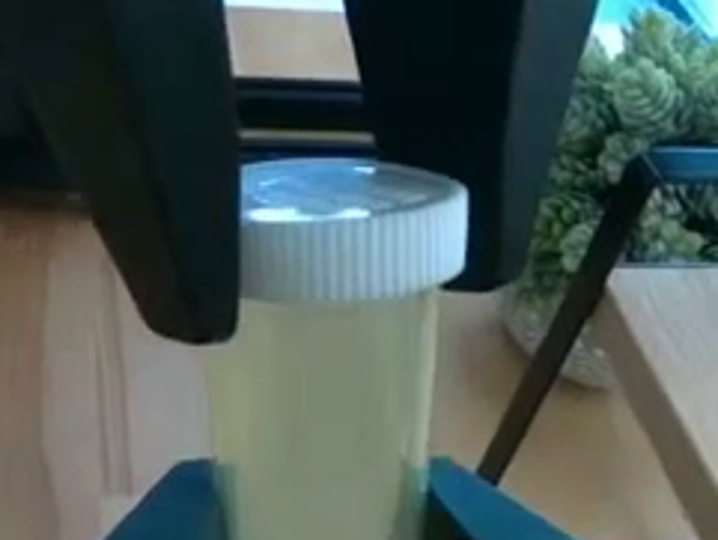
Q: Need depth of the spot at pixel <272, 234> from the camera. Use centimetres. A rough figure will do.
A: 8
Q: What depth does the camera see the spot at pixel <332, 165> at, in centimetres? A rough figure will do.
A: 10
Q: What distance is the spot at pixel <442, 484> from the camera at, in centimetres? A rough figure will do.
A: 10
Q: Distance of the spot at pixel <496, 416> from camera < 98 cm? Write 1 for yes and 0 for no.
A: 1
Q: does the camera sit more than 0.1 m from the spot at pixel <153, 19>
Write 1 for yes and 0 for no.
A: 0
